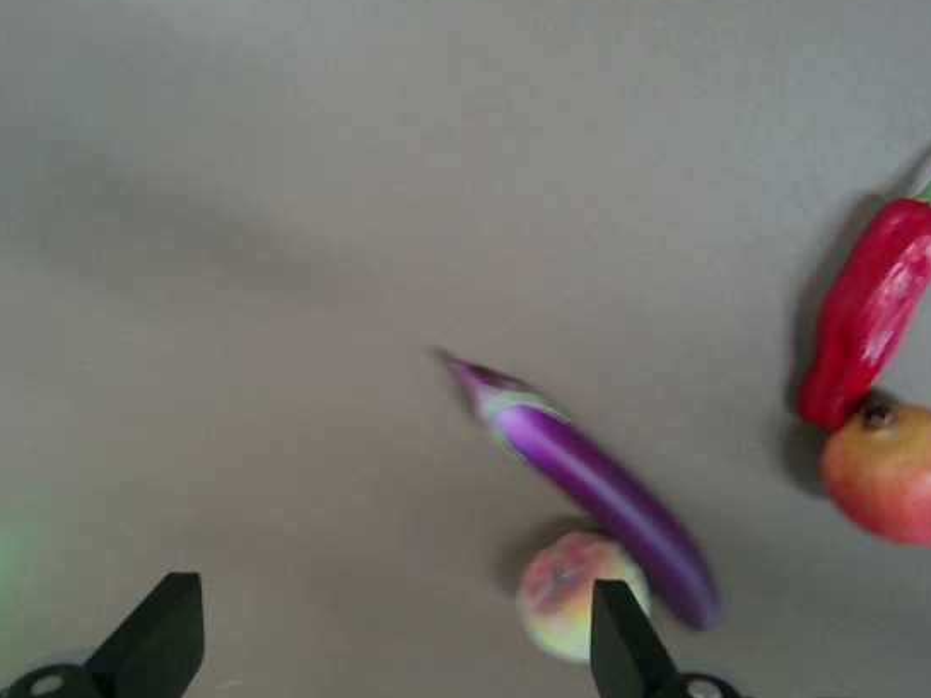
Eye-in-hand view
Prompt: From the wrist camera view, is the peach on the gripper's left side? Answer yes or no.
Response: No

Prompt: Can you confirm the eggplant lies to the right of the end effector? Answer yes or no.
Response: Yes

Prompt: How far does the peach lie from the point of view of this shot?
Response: It's 409 mm away.

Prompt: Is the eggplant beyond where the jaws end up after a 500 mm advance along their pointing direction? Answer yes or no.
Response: No

